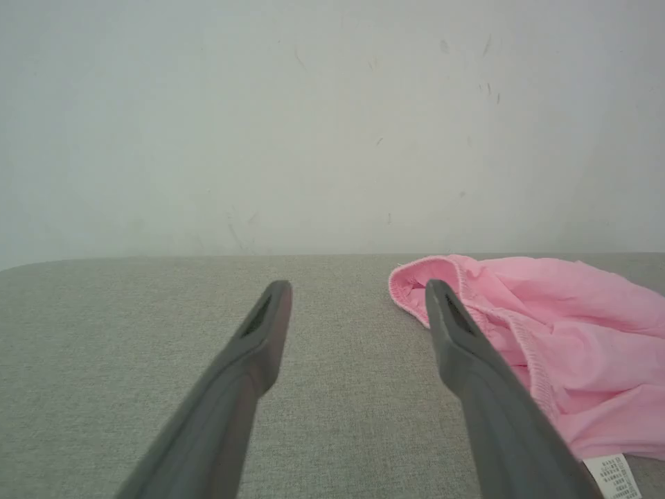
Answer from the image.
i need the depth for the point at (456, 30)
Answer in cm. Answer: about 46.4 centimeters
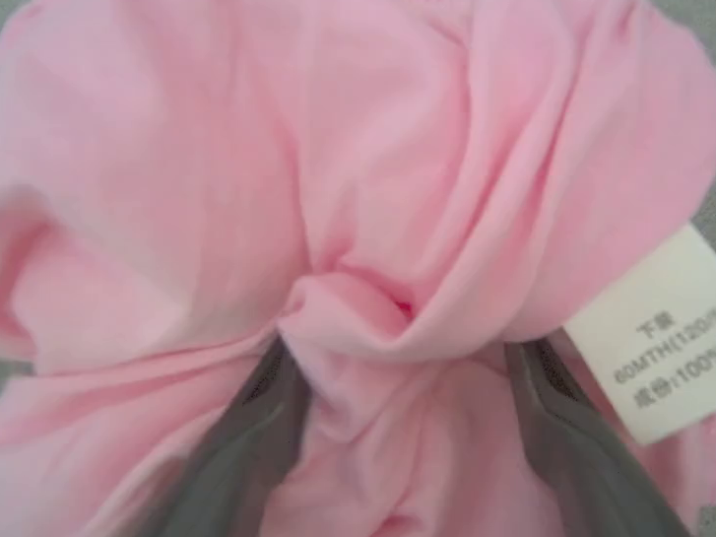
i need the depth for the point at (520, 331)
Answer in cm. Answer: about 8.6 centimeters
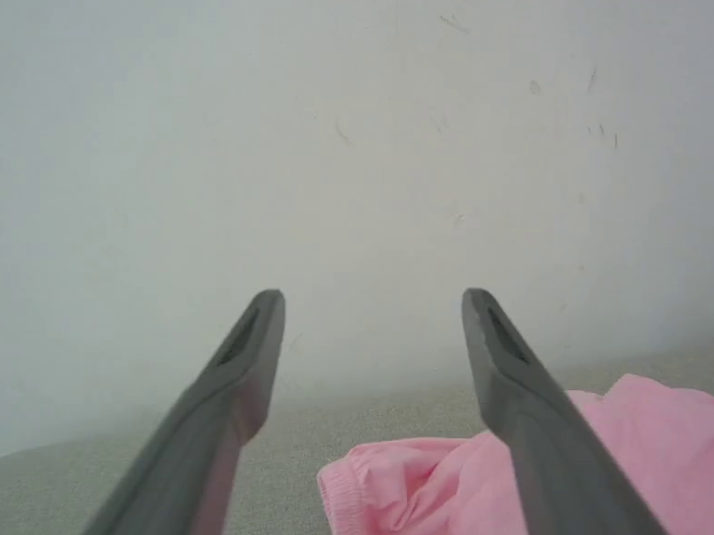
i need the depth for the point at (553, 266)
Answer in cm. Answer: about 52.3 centimeters
